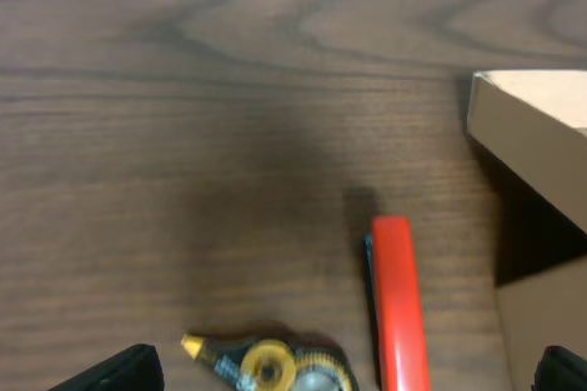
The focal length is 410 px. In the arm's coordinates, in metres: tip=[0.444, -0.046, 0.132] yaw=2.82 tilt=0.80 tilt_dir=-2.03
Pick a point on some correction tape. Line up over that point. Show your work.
Correction tape: pixel (280, 382)
Where the gripper would land: (310, 366)
Error right in the image ≈ -0.015 m
Error up in the image ≈ -0.008 m
Image right, in the arm's axes = (cos(yaw), sin(yaw)) = (cos(2.82), sin(2.82)) = (-0.949, 0.316)
Image up, in the arm's axes = (-sin(yaw), cos(yaw)) = (-0.316, -0.949)
Move = error right * image right + error up * image up = -0.015 * (-0.949, 0.316) + (-0.008) * (-0.316, -0.949) = (0.017, 0.003) m
New position = tip + move = (0.444, -0.046) + (0.017, 0.003) = (0.461, -0.043) m
Length of the move = sqrt(0.017^2 + 0.003^2) = 0.017 m
Lined up before the move (within 0.02 m)? 0.017 < 0.02, so yes
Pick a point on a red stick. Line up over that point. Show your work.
Red stick: pixel (397, 316)
Where the gripper would land: (310, 366)
Error right in the image ≈ 0.040 m
Error up in the image ≈ 0.024 m
Image right, in the arm's axes = (cos(yaw), sin(yaw)) = (cos(2.82), sin(2.82)) = (-0.949, 0.316)
Image up, in the arm's axes = (-sin(yaw), cos(yaw)) = (-0.316, -0.949)
Move = error right * image right + error up * image up = 0.040 * (-0.949, 0.316) + 0.024 * (-0.316, -0.949) = (-0.046, -0.010) m
New position = tip + move = (0.444, -0.046) + (-0.046, -0.010) = (0.398, -0.056) m
Length of the move = sqrt((-0.046)^2 + (-0.010)^2) = 0.047 m
Lined up before the move (within 0.02 m)? 0.047 >= 0.02, so no
